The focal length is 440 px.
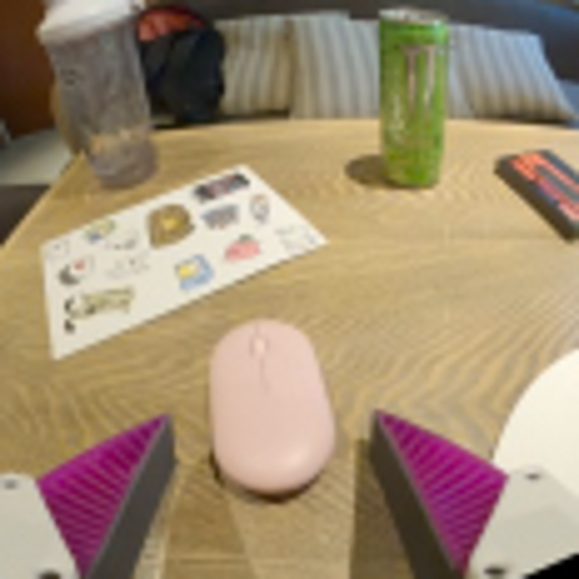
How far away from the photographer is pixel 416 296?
279 mm

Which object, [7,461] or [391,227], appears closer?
[7,461]

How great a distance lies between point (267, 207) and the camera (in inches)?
14.56

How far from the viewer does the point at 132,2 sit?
1.051 feet

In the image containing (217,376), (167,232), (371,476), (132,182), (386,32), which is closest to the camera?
(371,476)

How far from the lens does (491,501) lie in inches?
3.59

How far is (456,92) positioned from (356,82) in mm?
258

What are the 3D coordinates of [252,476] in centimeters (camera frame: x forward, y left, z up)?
(18.4, 1.6, -8.5)

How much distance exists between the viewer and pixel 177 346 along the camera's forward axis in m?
0.268

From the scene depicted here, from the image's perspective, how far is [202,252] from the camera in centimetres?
33.3

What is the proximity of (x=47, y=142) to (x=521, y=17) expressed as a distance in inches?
124.96

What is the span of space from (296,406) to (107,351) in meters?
0.138

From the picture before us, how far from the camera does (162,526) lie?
18.4 cm

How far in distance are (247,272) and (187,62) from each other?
1043 millimetres

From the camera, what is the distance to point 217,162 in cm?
43.9

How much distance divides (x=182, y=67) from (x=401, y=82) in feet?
3.225

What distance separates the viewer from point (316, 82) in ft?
3.320

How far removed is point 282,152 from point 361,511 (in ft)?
1.178

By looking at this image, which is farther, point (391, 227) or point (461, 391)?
point (391, 227)

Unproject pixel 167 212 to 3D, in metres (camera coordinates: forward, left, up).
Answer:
(0.380, 0.110, 0.069)

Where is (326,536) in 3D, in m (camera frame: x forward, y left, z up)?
(0.177, -0.019, -0.114)

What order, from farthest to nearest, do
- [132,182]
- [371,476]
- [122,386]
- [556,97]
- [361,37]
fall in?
[361,37] > [556,97] > [132,182] > [122,386] > [371,476]

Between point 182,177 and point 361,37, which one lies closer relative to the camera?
point 182,177
